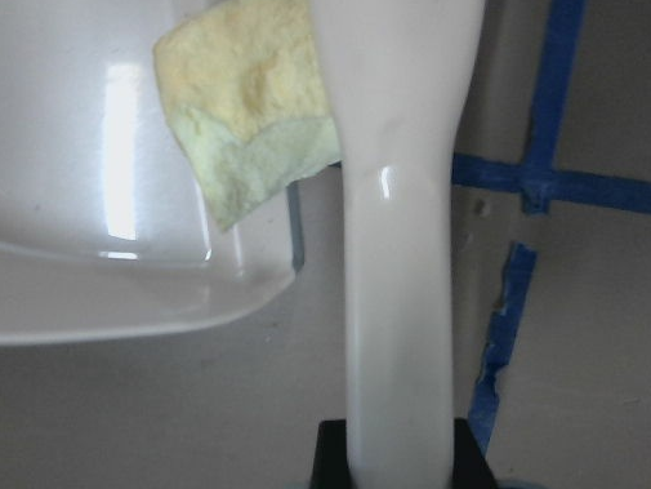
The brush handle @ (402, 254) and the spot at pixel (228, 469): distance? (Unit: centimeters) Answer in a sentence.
A string stretched from the brush handle @ (402, 254) to the spot at pixel (228, 469) would measure 14.7 cm.
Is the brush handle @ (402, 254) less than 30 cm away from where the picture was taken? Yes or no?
yes
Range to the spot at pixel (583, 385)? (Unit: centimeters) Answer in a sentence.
The estimated depth of the spot at pixel (583, 385) from the camera is 20.9 cm.
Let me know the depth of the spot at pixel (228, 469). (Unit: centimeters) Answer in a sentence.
The spot at pixel (228, 469) has a depth from the camera of 23.1 cm.
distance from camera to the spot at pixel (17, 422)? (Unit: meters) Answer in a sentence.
Looking through the camera, the spot at pixel (17, 422) is about 0.232 m away.
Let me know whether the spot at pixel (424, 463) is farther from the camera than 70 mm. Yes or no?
yes
